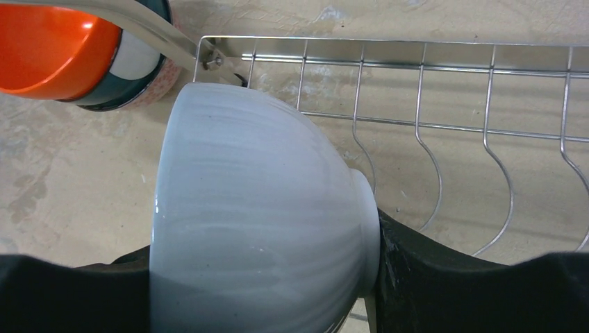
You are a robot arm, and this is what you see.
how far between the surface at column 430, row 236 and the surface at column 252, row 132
Approximately 186 mm.
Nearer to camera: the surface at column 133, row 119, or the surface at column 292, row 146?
The surface at column 292, row 146.
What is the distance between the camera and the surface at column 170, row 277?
Approximately 65 mm.
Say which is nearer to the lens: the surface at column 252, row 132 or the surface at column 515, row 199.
The surface at column 252, row 132.
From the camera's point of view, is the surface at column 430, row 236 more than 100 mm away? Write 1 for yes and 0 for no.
1
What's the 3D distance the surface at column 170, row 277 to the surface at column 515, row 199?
Approximately 232 mm.
